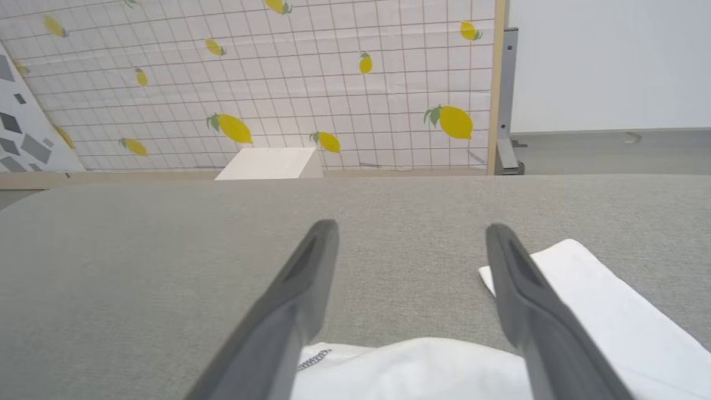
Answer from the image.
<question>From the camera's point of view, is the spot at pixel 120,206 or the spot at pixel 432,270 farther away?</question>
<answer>The spot at pixel 120,206</answer>
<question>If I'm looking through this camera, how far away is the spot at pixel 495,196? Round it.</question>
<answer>41 cm</answer>
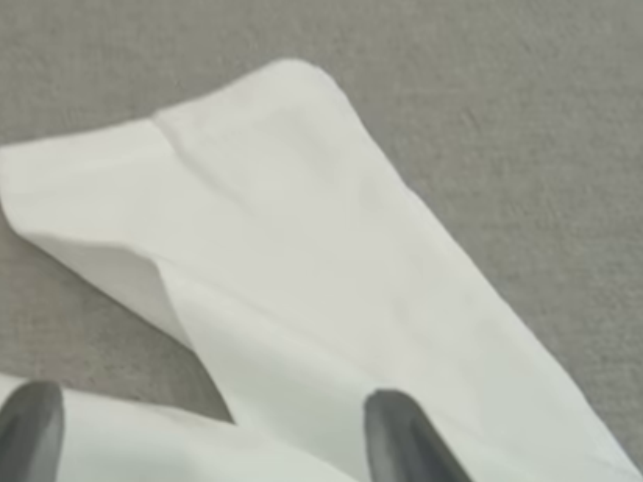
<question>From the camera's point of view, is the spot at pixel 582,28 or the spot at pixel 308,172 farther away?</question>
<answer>The spot at pixel 582,28</answer>
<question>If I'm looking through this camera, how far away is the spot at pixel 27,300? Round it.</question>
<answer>18 cm</answer>
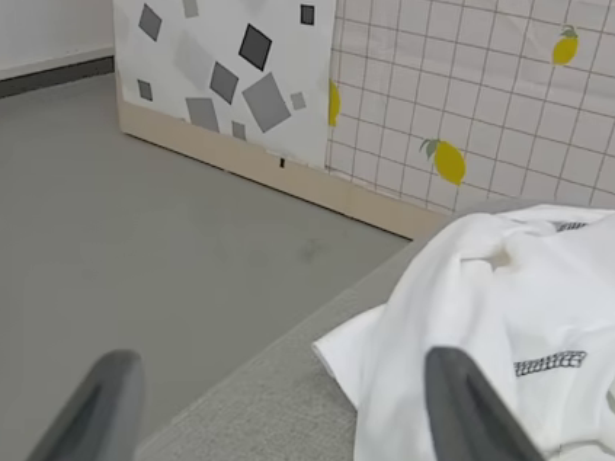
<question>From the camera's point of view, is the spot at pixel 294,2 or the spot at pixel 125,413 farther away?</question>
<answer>The spot at pixel 294,2</answer>
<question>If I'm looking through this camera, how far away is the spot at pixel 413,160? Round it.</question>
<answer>120 cm</answer>
